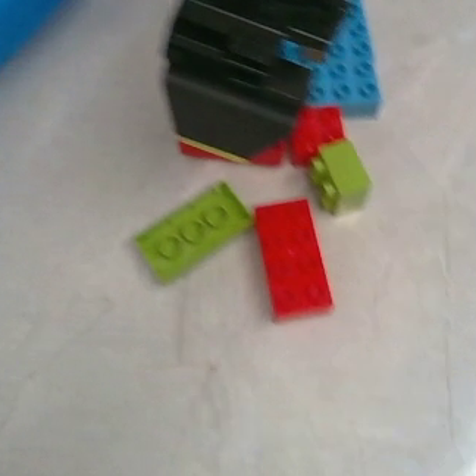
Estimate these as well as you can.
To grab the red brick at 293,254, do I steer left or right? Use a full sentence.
Aligning the TCP with the red brick at 293,254 requires a shift to the right.
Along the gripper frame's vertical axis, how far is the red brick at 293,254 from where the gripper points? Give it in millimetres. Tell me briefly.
It's 107 millimetres down.
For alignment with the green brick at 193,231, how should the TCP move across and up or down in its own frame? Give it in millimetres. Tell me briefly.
Move the gripper 22 millimetres left and 105 millimetres down.
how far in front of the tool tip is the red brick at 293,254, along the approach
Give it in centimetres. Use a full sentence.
The approach depth from the fingertips to the red brick at 293,254 is about 19.6 centimetres.
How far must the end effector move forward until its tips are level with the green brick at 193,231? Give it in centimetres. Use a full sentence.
The fingertips would come level with the green brick at 193,231 after a forward move of 21.8 centimetres.
